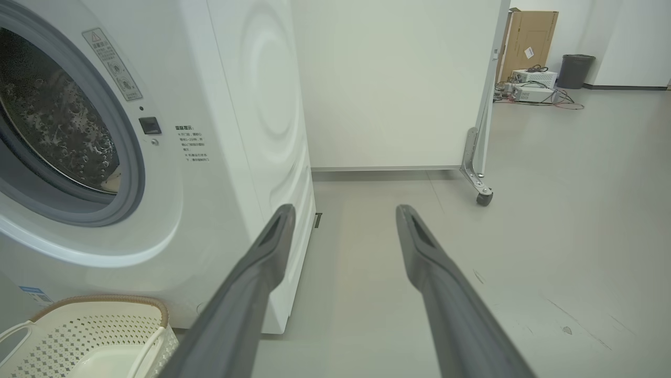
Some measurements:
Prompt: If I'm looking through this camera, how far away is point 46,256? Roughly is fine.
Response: Around 452 millimetres.

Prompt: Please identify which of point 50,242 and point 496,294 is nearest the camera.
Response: Closer: point 50,242

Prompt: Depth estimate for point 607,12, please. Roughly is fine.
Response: I'd estimate 1950 millimetres.

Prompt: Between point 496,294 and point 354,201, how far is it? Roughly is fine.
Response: Just about 554 millimetres.

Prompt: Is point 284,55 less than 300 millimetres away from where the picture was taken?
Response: no

